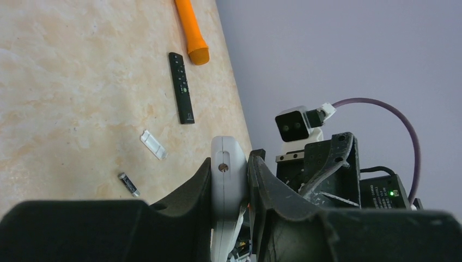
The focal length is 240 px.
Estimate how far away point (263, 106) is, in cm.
82.5
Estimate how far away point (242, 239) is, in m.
0.56
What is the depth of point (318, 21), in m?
0.72
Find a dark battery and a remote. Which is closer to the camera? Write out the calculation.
Dark battery: pixel (124, 178), depth ≈ 33.2 cm
Remote: pixel (175, 58), depth ≈ 49.1 cm
Comparison: 33.2 < 49.1
Answer: dark battery
